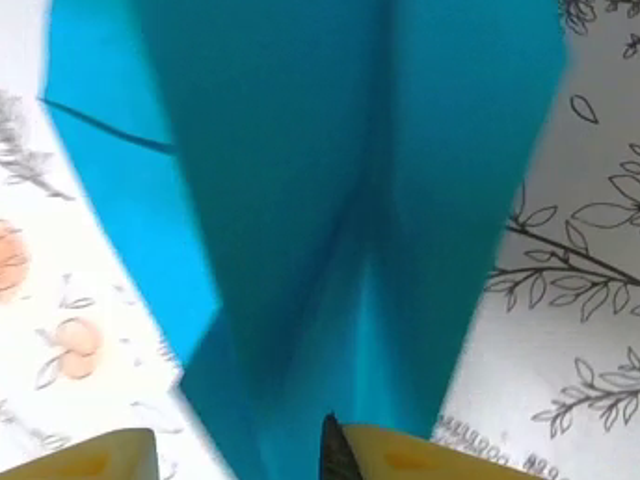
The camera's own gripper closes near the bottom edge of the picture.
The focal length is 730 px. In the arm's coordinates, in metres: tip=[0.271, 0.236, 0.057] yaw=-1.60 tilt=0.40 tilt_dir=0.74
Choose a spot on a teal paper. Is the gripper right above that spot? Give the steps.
Teal paper: at (307, 51)
Spot straight below the gripper: (284, 383)
Gap right in the image ≈ 0.003 m
Gap up in the image ≈ 0.052 m
Image right, in the arm's axes = (cos(yaw), sin(yaw)) = (cos(-1.60), sin(-1.60)) = (-0.029, -1.000)
Image up, in the arm's axes = (-sin(yaw), cos(yaw)) = (1.000, -0.029)
Move = gap right × image right + gap up × image up = 0.003 × (-0.029, -1.000) + 0.052 × (1.000, -0.029) = (0.052, -0.005) m
Goal = tip + move = (0.271, 0.236) + (0.052, -0.005) = (0.323, 0.231) m
Distance to move = √(0.052² + (-0.005)²) = 0.052 m
Lined up (within 0.02 m)? 0.052 ≥ 0.02, so no
